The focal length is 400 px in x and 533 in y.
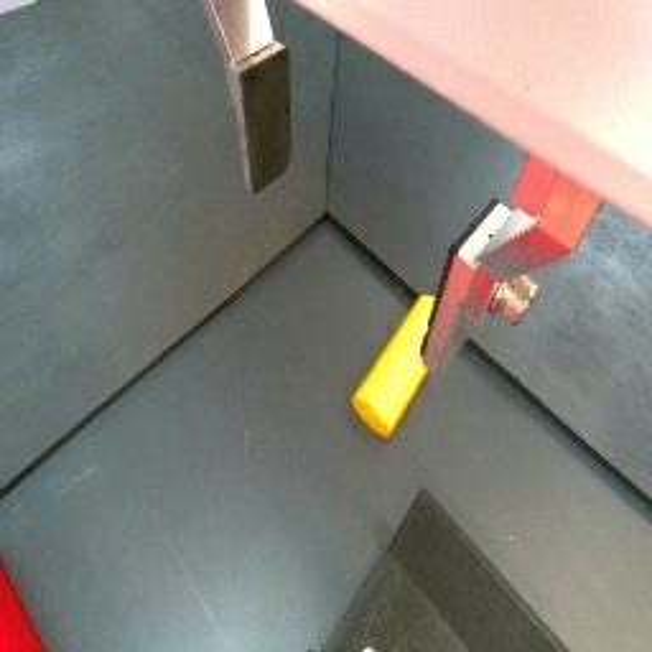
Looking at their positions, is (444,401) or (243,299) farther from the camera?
(243,299)

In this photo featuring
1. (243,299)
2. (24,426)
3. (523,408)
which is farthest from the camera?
(243,299)

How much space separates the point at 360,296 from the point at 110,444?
0.23 meters

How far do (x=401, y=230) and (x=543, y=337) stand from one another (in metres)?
0.14

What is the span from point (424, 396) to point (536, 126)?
0.27 m

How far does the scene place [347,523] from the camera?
0.28 meters

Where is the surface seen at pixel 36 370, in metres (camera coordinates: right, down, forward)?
(-0.203, 0.023, 0.285)

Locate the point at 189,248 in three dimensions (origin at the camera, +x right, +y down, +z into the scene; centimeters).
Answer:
(-10.9, -5.1, 33.8)

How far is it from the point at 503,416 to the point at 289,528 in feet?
0.59

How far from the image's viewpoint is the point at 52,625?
0.25 metres

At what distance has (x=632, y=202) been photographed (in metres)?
0.06

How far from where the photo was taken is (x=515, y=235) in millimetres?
101

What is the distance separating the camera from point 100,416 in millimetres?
311

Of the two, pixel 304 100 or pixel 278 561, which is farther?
pixel 304 100

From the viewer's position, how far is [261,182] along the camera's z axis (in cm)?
18.1

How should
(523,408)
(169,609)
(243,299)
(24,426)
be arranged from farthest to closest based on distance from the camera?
(243,299) > (523,408) > (24,426) > (169,609)

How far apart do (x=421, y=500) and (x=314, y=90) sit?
305mm

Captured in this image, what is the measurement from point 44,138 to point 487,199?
1.120ft

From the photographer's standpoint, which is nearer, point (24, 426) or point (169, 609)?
point (169, 609)

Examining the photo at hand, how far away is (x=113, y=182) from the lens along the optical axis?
30.5 cm

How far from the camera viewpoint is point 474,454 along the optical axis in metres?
0.30

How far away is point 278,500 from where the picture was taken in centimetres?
28.3

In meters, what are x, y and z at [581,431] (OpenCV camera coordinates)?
(0.196, 0.057, 0.294)
